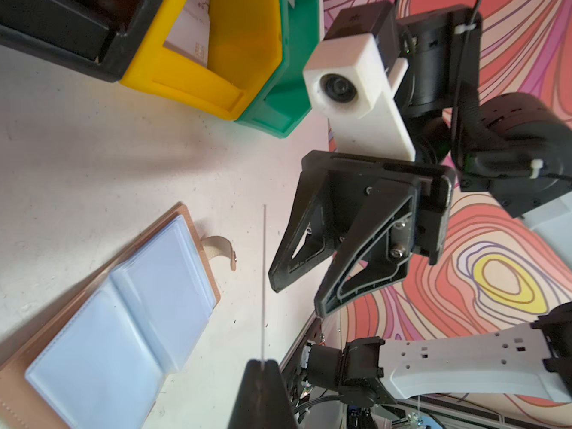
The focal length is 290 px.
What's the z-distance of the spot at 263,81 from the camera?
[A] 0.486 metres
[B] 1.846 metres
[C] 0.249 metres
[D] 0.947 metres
[C]
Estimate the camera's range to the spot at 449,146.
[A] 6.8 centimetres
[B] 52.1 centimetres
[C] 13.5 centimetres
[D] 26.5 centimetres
[D]
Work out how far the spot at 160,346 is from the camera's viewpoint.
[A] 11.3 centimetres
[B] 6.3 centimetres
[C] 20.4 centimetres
[C]
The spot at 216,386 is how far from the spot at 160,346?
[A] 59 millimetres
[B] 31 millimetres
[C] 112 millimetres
[C]
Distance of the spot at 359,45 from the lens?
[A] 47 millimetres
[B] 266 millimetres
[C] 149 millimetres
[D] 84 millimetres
[C]
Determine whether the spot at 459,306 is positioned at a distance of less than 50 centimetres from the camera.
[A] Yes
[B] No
[B]
